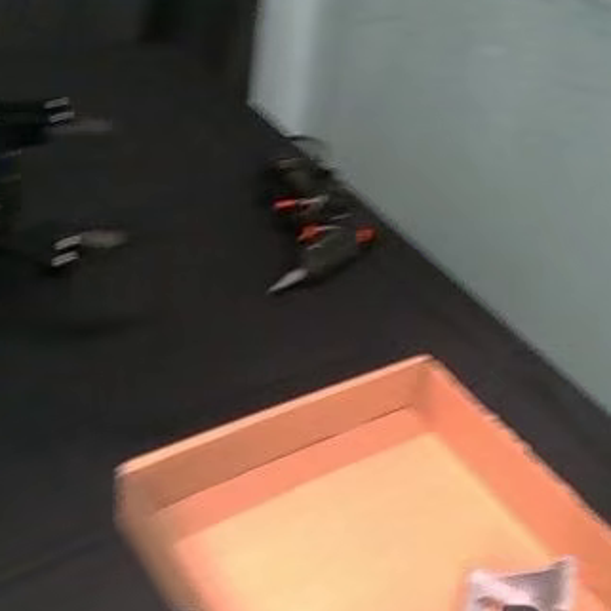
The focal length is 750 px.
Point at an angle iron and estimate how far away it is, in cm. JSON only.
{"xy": [518, 589], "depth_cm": 37.5}
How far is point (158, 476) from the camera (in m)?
0.367
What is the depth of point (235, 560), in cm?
36.9
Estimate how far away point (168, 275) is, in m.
0.529
